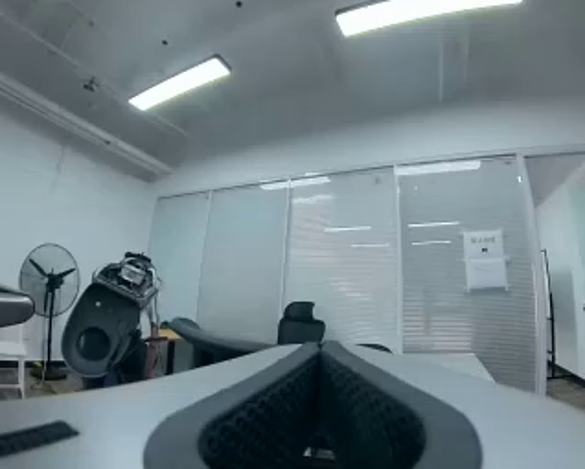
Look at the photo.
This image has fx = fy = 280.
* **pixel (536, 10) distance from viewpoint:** 49.9 in
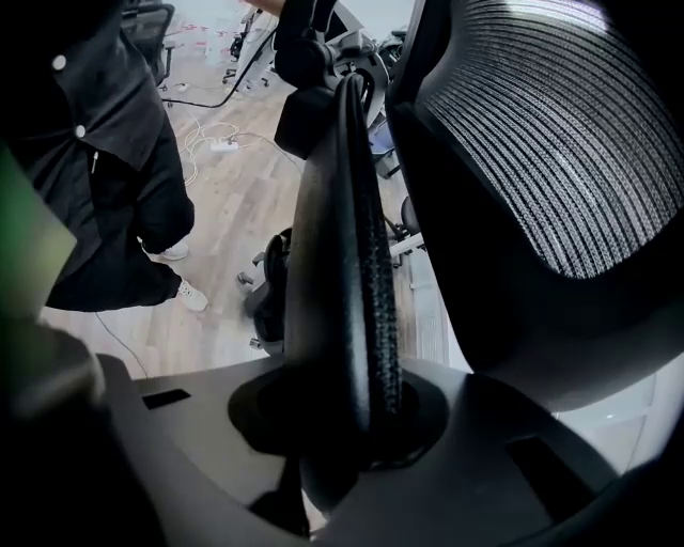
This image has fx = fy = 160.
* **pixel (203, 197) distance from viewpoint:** 29.6 in
